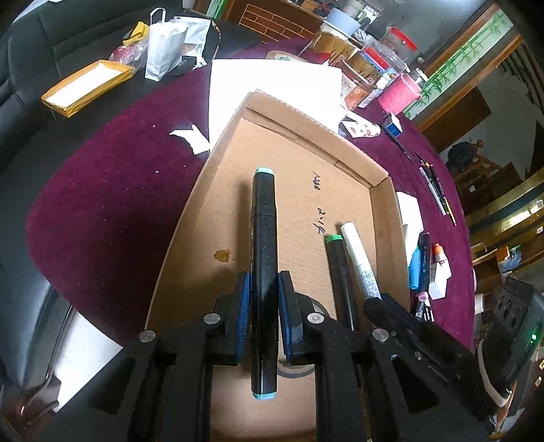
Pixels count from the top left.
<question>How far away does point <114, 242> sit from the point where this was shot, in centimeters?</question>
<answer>Looks like 11.7 cm.</answer>
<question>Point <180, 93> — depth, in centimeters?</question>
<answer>Approximately 19.4 cm.</answer>
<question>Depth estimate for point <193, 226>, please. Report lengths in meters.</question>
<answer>Estimated at 0.141 m.</answer>
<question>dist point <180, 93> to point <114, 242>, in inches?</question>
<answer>They're about 7.0 in apart.</answer>
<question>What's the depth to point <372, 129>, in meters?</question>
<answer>Roughly 0.347 m.</answer>
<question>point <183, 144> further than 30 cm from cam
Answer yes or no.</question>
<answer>No</answer>
